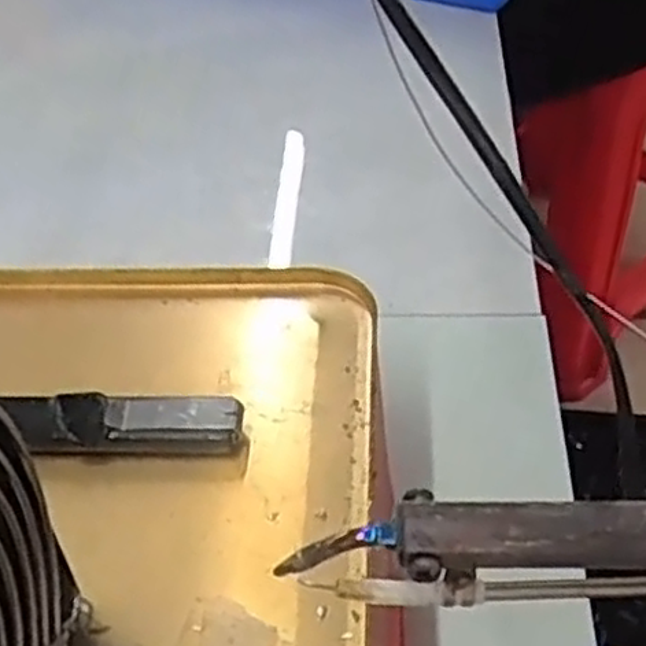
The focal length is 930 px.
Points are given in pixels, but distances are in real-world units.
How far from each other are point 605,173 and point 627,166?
0.029 metres

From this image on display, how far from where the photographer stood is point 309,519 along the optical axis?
0.778 feet

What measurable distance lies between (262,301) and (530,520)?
5.58 inches

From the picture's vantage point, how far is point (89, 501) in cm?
24.4

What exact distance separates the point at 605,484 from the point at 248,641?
38.17 inches

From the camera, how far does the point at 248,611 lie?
8.64 inches

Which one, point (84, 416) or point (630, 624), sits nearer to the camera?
point (84, 416)

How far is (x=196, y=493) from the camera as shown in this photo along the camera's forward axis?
245 millimetres

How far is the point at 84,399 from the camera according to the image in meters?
0.258

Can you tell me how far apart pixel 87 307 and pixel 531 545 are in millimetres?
176

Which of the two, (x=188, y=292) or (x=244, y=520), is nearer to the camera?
(x=244, y=520)

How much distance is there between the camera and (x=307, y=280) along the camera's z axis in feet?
0.971

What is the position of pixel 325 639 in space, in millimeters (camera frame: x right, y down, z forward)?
(1, 74, 211)

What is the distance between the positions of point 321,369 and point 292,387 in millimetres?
11

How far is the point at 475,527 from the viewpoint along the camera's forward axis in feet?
0.578

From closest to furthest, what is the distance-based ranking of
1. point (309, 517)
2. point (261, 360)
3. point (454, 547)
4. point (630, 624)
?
1. point (454, 547)
2. point (309, 517)
3. point (261, 360)
4. point (630, 624)

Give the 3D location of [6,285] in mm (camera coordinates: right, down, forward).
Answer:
(-103, -11, 305)

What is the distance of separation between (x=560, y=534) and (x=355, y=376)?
10.5cm

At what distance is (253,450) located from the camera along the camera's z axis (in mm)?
254

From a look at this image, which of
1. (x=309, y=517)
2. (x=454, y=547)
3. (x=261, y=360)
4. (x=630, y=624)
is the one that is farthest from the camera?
(x=630, y=624)

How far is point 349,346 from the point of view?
27.9 centimetres

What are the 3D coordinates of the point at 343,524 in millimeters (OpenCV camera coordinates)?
(5, 52, 237)
